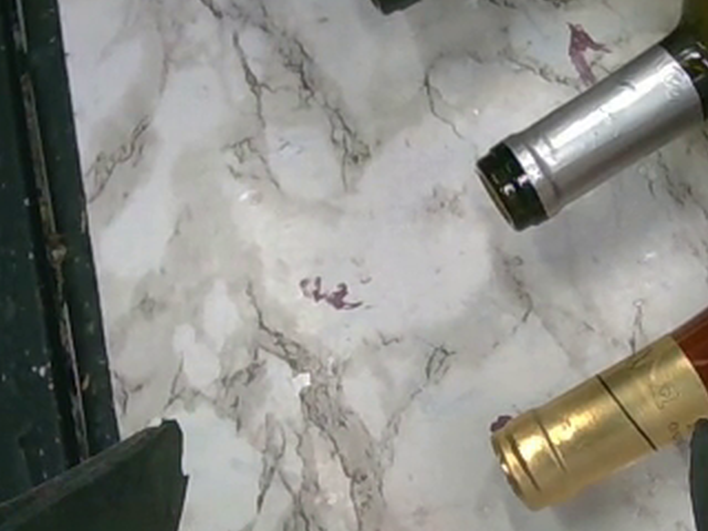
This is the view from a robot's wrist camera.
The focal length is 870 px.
How far from the camera would you say the gold cap at (607, 430) is (centimeters)? Roughly is fine. -> approx. 24 centimeters
How far back from the lens is pixel (7, 357) (centimeters)? Roughly is fine. -> approx. 36 centimeters
Taking 70 centimeters as the threshold, is pixel (120, 399) beyond it from the camera? Write 1 for yes and 0 for no. -> 0
Which would the camera see as farther away: pixel (587, 178) or pixel (149, 125)? -> pixel (149, 125)
Tell me the distance between pixel (509, 310) and the gold cap at (607, 430). Give it in centimeters. Roughly is fine. -> approx. 7 centimeters
